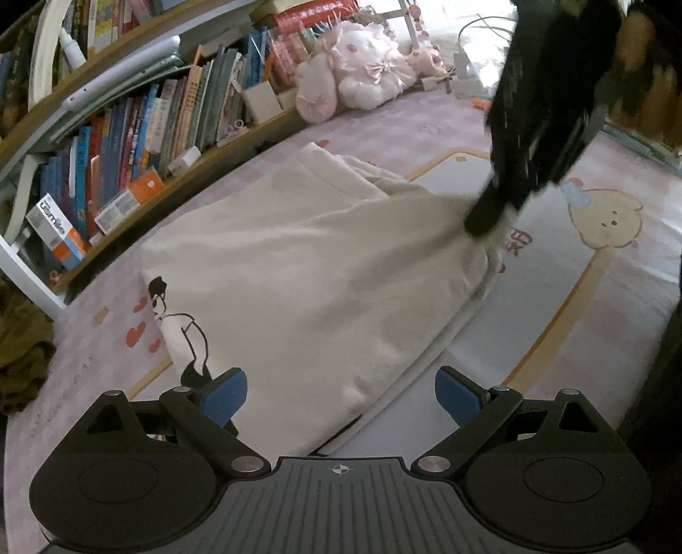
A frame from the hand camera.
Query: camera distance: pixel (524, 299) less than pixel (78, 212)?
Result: yes
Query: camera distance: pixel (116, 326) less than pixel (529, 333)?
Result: no
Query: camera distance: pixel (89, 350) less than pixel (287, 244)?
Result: no
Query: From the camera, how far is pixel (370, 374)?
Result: 7.0 inches
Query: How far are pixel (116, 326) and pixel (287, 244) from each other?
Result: 10.0 inches
